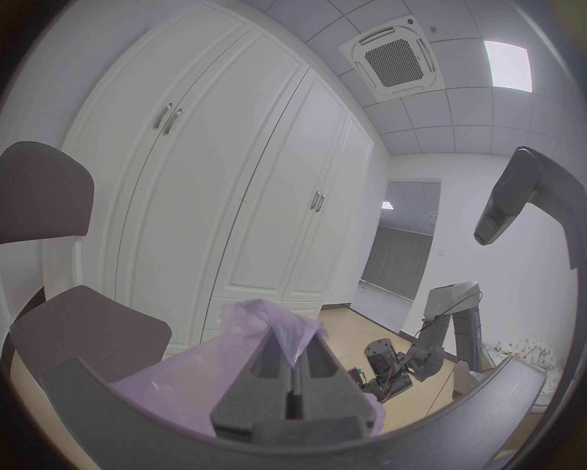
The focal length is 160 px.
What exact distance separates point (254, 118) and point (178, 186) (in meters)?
0.420

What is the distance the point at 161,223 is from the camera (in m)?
0.468

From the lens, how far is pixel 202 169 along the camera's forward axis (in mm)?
516

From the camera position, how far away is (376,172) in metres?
2.257

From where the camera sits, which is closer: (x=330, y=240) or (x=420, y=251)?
(x=330, y=240)

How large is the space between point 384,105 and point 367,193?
128.6 centimetres

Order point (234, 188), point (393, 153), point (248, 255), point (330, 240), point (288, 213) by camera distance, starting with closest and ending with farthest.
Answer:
point (234, 188) < point (248, 255) < point (288, 213) < point (330, 240) < point (393, 153)

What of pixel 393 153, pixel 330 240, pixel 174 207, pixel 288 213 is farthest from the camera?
pixel 393 153

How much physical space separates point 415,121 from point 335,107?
1.763 metres

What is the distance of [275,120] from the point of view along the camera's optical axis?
2.075 ft

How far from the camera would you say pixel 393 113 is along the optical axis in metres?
1.596

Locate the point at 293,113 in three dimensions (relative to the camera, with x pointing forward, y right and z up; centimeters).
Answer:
(67.2, 0.7, 61.1)

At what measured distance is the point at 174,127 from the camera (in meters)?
0.416

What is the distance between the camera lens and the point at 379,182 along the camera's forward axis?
2358 millimetres

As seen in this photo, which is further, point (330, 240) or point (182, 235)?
point (330, 240)

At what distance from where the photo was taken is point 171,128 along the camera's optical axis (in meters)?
0.411

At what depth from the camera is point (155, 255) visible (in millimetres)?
471

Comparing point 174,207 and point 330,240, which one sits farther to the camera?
point 330,240

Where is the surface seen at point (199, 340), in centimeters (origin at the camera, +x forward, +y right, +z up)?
(61.6, -45.1, -50.6)

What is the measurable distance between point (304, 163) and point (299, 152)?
65mm

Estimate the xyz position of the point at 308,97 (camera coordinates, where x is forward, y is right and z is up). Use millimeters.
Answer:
(697, 93, 759)

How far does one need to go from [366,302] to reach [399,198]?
2898mm

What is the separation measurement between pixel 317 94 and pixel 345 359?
6.290 feet
